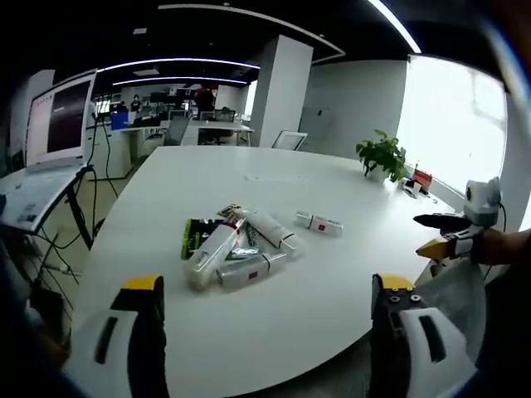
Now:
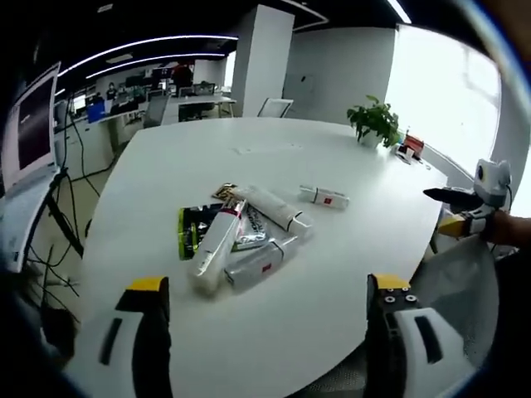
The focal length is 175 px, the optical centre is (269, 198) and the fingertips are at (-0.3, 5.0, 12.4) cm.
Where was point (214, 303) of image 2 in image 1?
[203, 297]
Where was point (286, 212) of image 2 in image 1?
[279, 233]
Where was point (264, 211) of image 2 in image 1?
[260, 230]
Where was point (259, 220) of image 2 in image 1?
[255, 238]
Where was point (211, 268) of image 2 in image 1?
[206, 268]
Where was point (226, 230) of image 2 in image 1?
[224, 240]
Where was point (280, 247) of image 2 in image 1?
[269, 260]
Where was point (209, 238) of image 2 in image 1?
[208, 244]
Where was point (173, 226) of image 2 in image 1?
[180, 232]
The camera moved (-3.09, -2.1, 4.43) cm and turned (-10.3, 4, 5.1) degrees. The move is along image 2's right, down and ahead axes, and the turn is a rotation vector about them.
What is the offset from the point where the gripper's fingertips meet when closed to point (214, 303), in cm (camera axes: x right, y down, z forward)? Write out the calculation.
Match in image 1: (203, 297)
Lens distortion: noticeable, but triangulation still works here
With the camera's turn undone = (203, 297) rotated by (10.3, -4, -5.1) degrees = (202, 266)
Disparity in y = 266 - 303 = -37 px
Pixels from centre = 266 - 198 = 68 px
Depth = (focal length · move down - pixels from centre · move ahead) / disparity = (175 · (-2.1) - 68 · 4.43) / (-37) = (-367.5 - 301.24) / (-37) = -668.74 / (-37) = 18.1 cm
Right of the camera ≈ -6.7 cm
Down from the camera ≈ 13.0 cm
From the fingertips = (right, down, depth) - fingertips = (-6.7, 13.0, 18.1) - (-0.3, 5.0, 12.4) = (-6.4, 8.0, 5.7) cm
Between the fingers? no
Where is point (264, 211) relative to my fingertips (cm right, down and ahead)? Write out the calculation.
Match in image 1: (260, 230)
Lens distortion: too large to triangulate
Estimated depth ≈ 33.1 cm
Right of the camera = (x - centre x) · depth / focal length = (264 - 269) · 33.1 / 175 = -0.9 cm
Down from the camera = (y - centre y) · depth / focal length = (211 - 198) · 33.1 / 175 = 2.5 cm
From the fingertips = (right, down, depth) - fingertips = (-0.9, 2.5, 33.1) - (-0.3, 5.0, 12.4) = (-0.6, -2.5, 20.7) cm
Between the fingers? no
